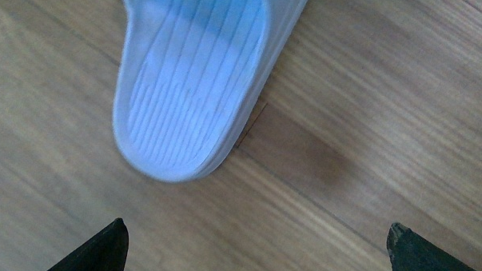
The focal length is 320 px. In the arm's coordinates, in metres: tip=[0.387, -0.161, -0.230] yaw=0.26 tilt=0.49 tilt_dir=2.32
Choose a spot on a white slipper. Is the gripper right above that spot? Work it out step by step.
White slipper: at (209, 29)
Where the gripper would land: (277, 183)
Error right in the picture ≈ -0.037 m
Error up in the picture ≈ 0.085 m
Picture right, in the arm's axes = (cos(yaw), sin(yaw)) = (cos(0.26), sin(0.26)) = (0.966, 0.257)
Picture up, in the arm's axes = (-sin(yaw), cos(yaw)) = (-0.257, 0.966)
Move = error right * picture right + error up * picture up = -0.037 * (0.966, 0.257) + 0.085 * (-0.257, 0.966) = (-0.058, 0.073) m
Target = tip + move = (0.387, -0.161) + (-0.058, 0.073) = (0.329, -0.088) m
Distance to move = sqrt((-0.058)^2 + 0.073^2) = 0.093 m
Lined up (within 0.02 m)? 0.093 >= 0.02, so no
